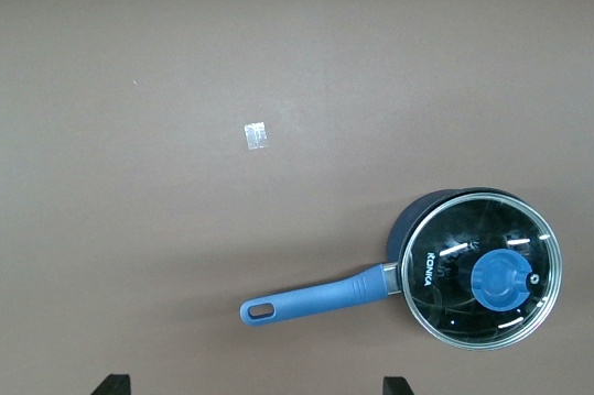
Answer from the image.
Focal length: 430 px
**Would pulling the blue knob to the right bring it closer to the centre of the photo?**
no

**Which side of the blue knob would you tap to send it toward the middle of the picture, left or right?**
right

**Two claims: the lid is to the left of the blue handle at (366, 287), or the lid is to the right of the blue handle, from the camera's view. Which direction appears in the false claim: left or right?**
left

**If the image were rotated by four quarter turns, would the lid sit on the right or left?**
right

